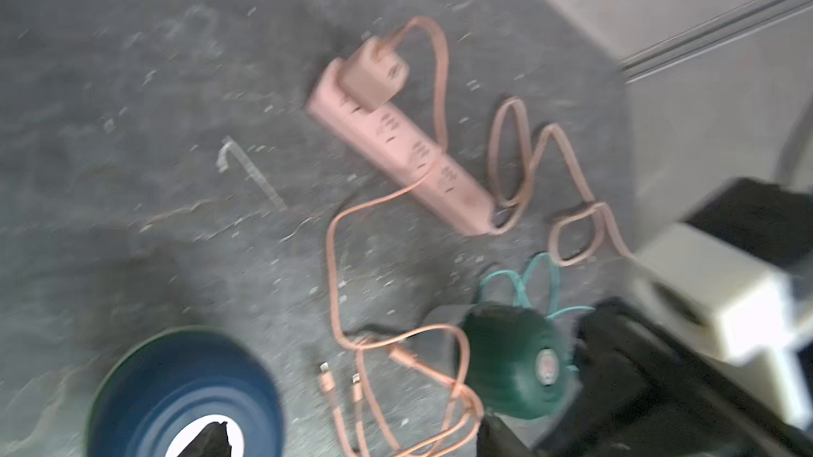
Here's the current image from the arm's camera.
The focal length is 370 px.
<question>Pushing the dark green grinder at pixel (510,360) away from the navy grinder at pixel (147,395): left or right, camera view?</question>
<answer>Right</answer>
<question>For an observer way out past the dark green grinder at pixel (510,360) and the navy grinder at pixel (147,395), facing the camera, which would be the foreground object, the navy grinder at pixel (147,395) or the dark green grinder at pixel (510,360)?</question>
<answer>The dark green grinder</answer>
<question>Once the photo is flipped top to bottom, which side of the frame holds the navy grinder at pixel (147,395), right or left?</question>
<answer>Left</answer>
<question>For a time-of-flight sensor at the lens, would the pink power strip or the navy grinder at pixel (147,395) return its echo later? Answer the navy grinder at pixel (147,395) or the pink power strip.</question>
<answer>The pink power strip</answer>
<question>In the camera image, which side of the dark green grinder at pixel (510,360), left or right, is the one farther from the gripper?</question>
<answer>Right</answer>
